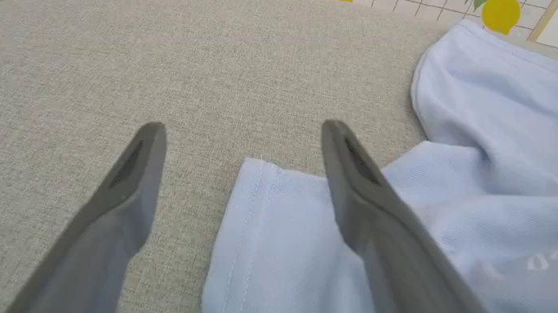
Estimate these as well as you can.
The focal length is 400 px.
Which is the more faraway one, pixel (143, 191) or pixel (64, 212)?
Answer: pixel (64, 212)
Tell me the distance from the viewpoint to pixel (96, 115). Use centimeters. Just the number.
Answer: 22.4
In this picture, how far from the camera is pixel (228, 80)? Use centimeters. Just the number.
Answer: 26.3
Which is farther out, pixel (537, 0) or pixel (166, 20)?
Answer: pixel (537, 0)
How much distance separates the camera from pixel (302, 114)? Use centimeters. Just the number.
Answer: 25.2
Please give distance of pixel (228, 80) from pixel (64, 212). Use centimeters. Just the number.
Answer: 13.3
